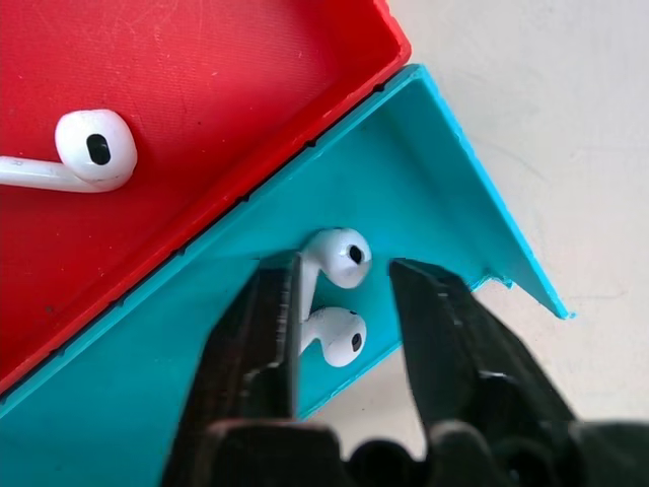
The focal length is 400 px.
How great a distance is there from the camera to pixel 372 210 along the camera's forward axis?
0.112m

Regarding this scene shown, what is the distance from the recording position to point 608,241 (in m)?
0.130

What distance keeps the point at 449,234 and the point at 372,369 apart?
1.96 inches

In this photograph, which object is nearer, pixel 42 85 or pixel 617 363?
pixel 42 85

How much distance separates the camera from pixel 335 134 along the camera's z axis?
0.078 metres

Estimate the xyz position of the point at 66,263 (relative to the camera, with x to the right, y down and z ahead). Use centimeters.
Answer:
(-6.5, 0.6, 10.2)

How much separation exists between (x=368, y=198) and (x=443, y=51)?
0.042 m

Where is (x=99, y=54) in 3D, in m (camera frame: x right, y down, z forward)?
(-0.049, -0.041, 0.088)

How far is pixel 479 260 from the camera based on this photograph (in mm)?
122

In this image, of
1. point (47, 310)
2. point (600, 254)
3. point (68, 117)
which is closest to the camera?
point (68, 117)

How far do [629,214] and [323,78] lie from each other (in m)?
0.109

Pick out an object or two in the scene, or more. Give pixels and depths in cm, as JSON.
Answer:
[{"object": "blue tray", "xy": [426, 132], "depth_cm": 9.0}]

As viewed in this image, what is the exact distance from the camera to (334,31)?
92 millimetres

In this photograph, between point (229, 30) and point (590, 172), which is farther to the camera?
point (590, 172)

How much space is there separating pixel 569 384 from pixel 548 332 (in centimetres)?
2.7

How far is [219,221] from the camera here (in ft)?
0.262

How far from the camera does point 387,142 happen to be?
0.345 feet

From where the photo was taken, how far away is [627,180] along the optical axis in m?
0.124
